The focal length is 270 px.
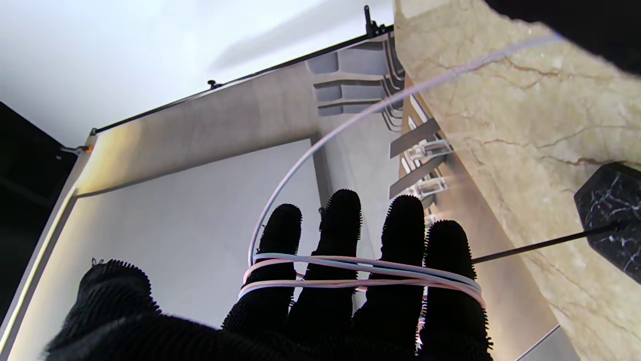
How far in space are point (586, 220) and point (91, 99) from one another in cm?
226.7

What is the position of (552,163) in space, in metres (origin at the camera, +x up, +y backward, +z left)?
(0.029, -0.298, -0.263)

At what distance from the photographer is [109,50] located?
1474 mm

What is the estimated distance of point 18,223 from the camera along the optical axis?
5.531 ft

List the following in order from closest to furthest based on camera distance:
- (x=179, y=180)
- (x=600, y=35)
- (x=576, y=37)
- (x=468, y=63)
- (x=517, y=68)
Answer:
(x=600, y=35)
(x=576, y=37)
(x=517, y=68)
(x=468, y=63)
(x=179, y=180)

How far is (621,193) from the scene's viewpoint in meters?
0.208

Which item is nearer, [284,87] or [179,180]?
[179,180]

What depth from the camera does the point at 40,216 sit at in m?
1.798

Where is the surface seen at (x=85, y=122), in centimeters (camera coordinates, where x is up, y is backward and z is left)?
(45.7, -183.9, 154.3)

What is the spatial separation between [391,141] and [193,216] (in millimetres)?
547

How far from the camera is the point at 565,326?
1.138 ft

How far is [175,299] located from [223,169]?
0.353 meters

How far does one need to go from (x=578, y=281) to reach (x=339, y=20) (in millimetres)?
1532

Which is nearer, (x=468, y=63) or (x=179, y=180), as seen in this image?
(x=468, y=63)

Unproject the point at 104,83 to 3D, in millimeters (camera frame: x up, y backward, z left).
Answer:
(634, -1623, 1243)

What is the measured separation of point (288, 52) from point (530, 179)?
1.504 metres

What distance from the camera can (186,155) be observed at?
0.860 m

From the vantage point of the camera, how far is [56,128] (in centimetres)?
187.0

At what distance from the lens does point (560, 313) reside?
1.160 ft

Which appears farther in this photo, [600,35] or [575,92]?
[575,92]

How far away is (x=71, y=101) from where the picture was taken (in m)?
1.695

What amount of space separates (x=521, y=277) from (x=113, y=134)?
1295 millimetres

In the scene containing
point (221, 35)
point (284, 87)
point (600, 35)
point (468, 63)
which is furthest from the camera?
point (221, 35)
